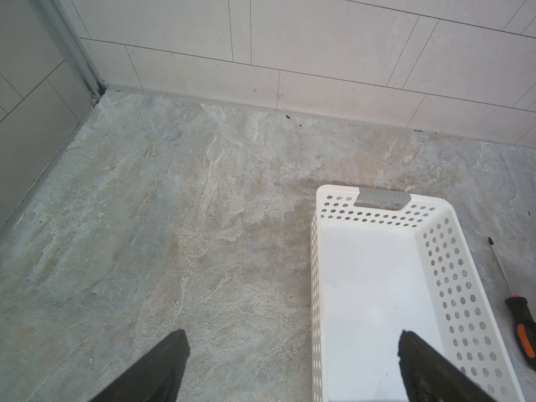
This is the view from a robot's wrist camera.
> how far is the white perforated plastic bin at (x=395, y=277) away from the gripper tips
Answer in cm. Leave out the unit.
29.9
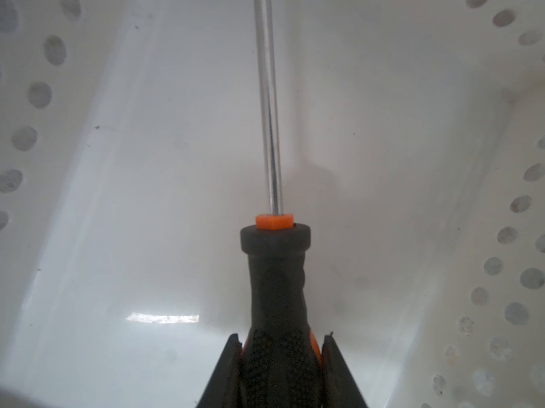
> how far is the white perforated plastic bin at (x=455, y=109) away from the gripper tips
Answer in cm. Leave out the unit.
12.3
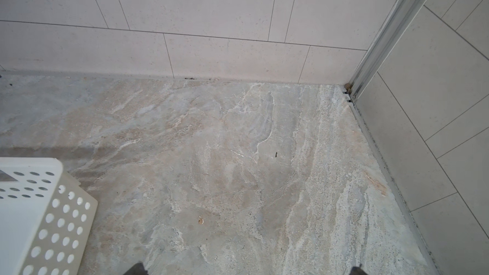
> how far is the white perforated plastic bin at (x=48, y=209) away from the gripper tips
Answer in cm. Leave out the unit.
23.0
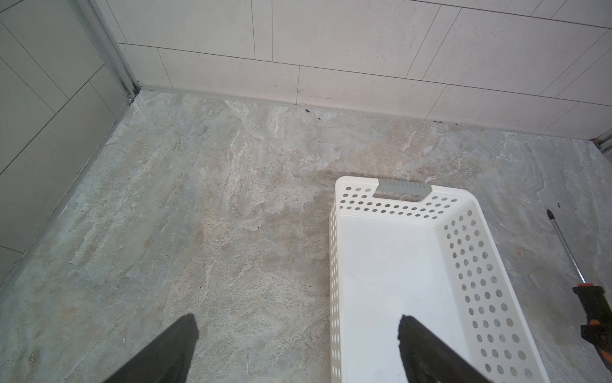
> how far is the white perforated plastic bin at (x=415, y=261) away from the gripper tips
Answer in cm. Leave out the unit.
30.4
